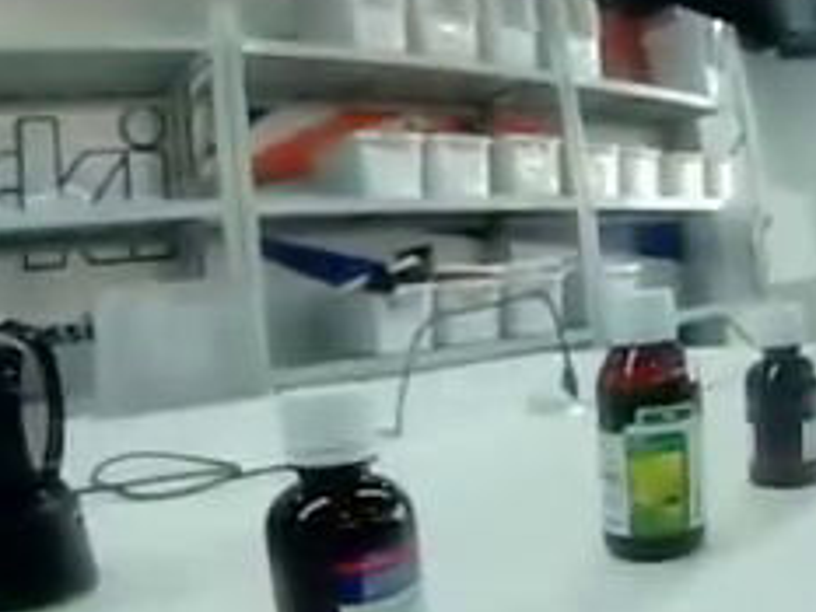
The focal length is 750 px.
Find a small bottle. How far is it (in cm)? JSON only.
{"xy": [344, 526], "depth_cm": 21.6}
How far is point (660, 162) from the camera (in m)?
3.30
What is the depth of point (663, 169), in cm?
332.2
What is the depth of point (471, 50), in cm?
287.7
